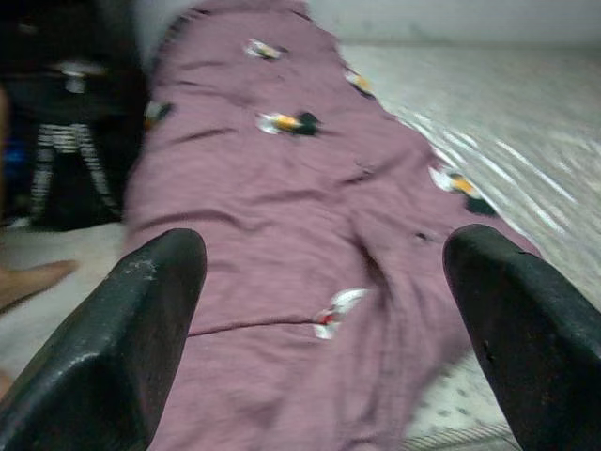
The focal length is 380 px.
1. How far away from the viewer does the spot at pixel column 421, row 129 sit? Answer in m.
The spot at pixel column 421, row 129 sits about 0.800m away.
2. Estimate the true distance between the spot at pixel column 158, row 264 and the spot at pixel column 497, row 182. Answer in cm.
roughly 67.0cm
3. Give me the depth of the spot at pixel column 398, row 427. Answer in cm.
It's 25.1cm away.
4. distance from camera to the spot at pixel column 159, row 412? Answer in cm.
7.5cm.
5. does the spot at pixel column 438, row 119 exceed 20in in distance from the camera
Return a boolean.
true
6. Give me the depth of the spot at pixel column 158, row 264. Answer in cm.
Its depth is about 7.5cm.
